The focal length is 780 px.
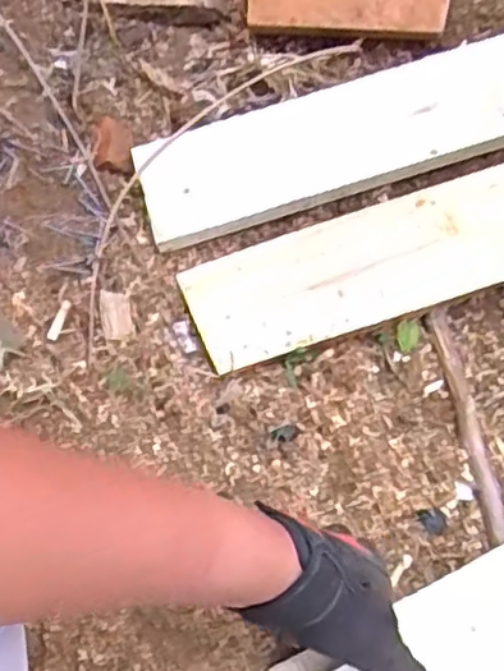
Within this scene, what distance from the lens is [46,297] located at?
1.960ft

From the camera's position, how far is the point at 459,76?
684 mm

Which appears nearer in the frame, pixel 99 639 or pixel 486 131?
pixel 99 639

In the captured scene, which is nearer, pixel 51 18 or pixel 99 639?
pixel 99 639

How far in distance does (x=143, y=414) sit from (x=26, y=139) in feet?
0.842

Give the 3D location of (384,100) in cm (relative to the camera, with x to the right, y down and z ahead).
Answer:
(10.6, -18.8, 67.5)

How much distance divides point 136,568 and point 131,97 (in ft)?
1.579

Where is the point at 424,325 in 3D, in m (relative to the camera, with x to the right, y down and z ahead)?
(0.134, -0.006, 0.635)

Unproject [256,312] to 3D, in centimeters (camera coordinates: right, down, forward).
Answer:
(0.3, -1.6, 61.0)

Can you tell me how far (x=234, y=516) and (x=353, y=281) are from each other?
0.288 m

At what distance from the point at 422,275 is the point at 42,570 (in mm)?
401

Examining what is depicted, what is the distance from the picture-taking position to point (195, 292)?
2.015ft

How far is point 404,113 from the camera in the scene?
67.1cm

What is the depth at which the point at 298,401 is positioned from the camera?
23.61 inches

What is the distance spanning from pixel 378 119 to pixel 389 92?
0.091ft

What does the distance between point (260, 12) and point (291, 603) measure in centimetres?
52.6

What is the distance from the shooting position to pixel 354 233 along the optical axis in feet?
2.073

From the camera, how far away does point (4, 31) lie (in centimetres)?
69.9

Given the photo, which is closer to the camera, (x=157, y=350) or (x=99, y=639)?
(x=99, y=639)

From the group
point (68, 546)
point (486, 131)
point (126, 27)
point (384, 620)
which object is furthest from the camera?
point (126, 27)

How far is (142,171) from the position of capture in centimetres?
65.1

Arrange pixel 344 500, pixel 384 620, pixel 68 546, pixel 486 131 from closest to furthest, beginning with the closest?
1. pixel 68 546
2. pixel 384 620
3. pixel 344 500
4. pixel 486 131

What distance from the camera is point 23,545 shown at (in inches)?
12.14
